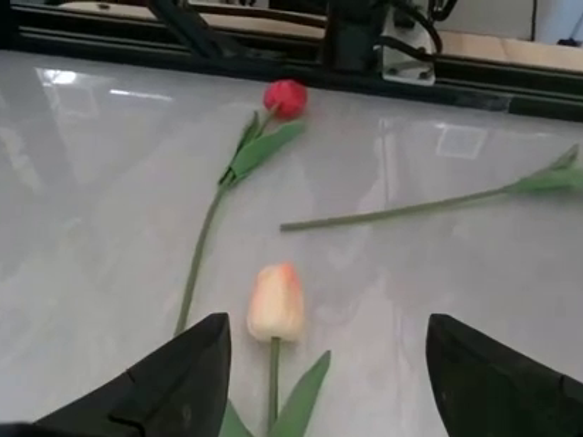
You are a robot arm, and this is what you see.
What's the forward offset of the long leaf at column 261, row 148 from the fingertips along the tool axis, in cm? 28.5 cm
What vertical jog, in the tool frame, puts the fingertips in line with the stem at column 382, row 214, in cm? 3.6 cm down
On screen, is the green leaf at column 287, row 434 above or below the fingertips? below
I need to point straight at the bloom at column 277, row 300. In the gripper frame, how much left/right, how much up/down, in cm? 1.8 cm left, 5.7 cm down
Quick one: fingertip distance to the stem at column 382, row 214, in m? 0.247 m
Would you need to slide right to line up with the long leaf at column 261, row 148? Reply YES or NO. NO
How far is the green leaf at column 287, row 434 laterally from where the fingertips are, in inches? 0.5 in left
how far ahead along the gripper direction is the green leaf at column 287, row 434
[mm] 83 mm
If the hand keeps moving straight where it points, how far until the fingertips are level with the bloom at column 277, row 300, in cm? 13.5 cm
